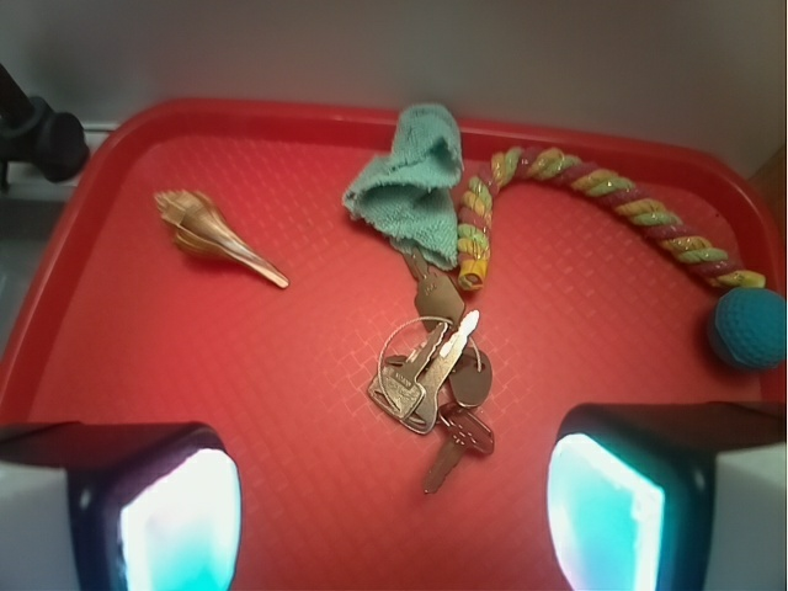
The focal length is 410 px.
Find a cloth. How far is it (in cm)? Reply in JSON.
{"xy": [413, 185], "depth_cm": 20.7}
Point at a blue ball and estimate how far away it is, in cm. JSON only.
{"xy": [747, 325], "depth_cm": 17.2}
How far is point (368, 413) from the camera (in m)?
0.192
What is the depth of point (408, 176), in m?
0.197
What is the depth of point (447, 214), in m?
0.212
